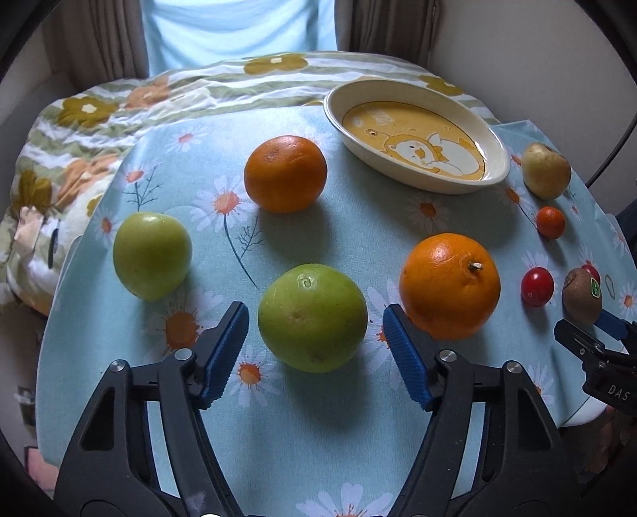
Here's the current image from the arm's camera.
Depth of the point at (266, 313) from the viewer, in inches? 3.9 in
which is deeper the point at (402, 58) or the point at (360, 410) the point at (402, 58)
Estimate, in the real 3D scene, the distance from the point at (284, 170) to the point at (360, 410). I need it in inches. 5.7 in
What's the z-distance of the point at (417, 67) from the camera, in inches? 36.6 in
